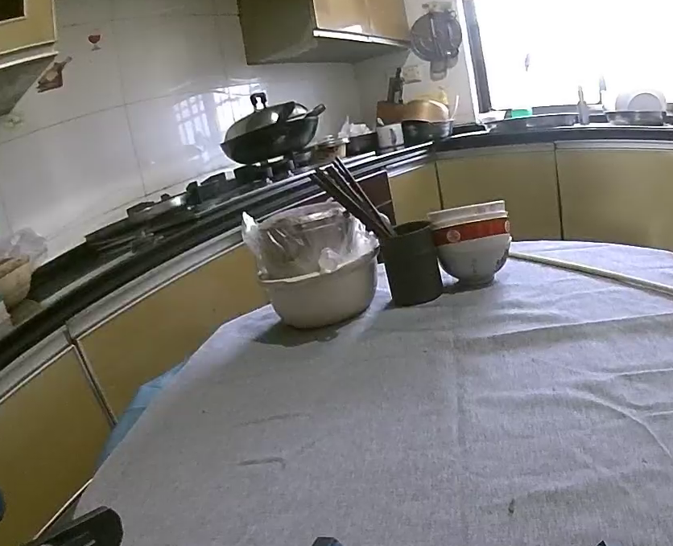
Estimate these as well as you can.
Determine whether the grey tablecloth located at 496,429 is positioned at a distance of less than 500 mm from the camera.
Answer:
Yes
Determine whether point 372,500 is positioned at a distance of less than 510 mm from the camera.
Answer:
Yes
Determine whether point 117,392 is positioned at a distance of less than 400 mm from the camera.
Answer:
No
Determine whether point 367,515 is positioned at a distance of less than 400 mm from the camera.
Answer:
Yes
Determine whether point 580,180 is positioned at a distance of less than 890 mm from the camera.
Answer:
No
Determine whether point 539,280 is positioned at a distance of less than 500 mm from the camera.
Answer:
No
